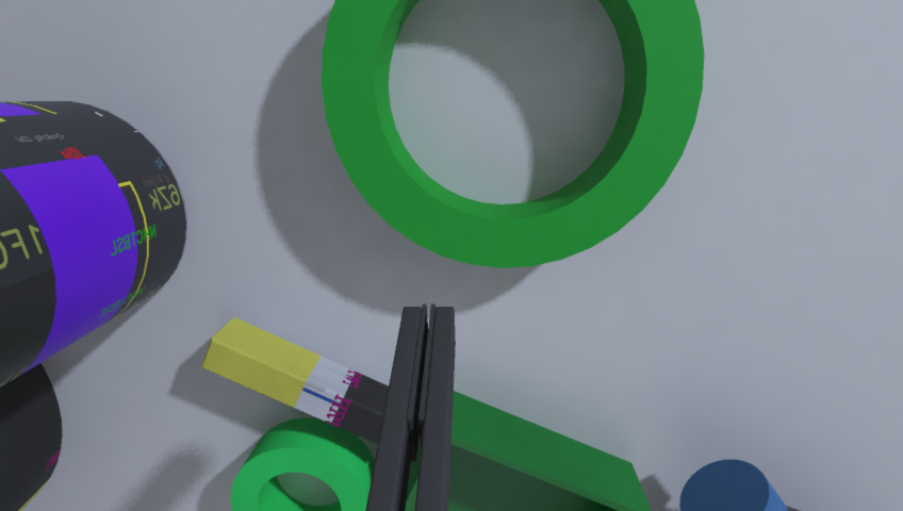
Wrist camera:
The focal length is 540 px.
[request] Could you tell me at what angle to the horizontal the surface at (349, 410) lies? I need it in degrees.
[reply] 0
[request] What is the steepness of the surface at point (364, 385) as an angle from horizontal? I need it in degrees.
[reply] 90
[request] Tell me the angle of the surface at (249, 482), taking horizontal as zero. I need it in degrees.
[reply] 0
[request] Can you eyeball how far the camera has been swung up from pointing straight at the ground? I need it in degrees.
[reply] 17
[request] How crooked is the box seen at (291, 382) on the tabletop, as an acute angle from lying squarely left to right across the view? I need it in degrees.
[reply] 26
